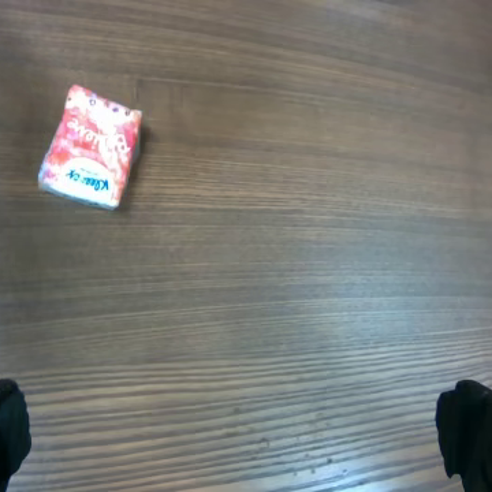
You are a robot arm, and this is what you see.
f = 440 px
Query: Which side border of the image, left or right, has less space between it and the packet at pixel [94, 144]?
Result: left
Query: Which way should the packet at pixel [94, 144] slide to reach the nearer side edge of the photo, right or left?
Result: left
